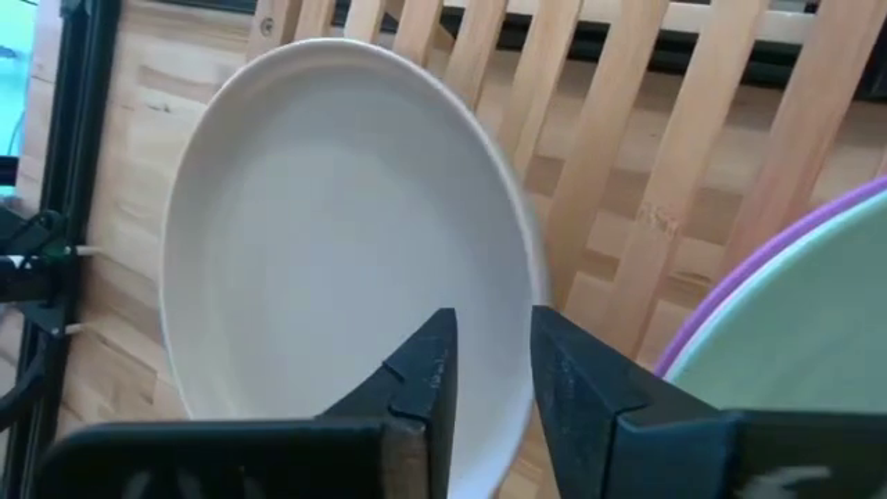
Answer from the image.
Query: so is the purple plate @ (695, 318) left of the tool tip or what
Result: No
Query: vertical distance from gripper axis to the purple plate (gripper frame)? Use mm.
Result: 7 millimetres up
